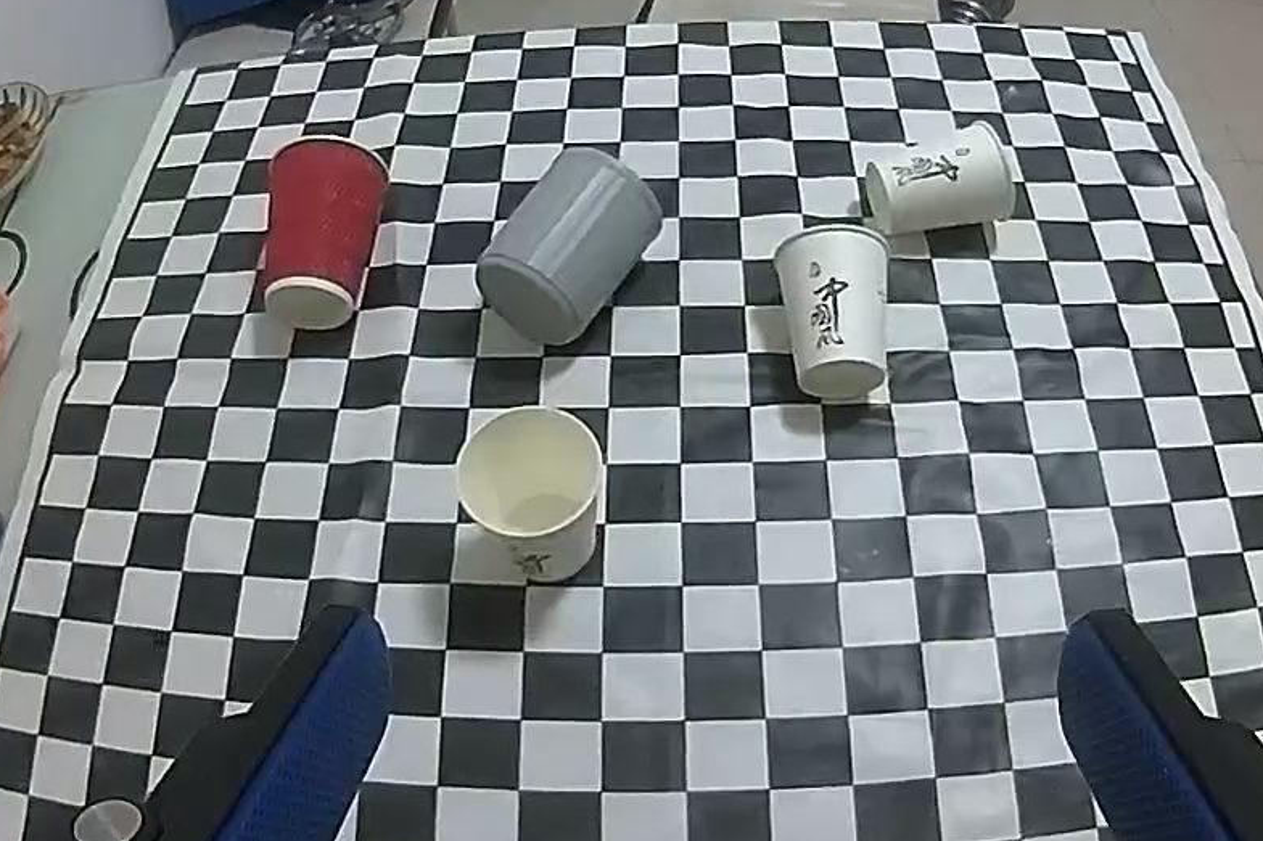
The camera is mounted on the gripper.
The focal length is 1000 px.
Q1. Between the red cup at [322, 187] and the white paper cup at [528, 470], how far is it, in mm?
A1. 269

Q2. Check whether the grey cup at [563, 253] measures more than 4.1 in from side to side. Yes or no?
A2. No.

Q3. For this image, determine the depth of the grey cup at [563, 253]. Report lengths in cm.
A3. 59

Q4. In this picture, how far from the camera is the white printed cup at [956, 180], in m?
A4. 0.66

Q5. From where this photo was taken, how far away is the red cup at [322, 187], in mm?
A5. 624

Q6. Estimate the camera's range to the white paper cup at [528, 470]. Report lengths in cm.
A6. 50

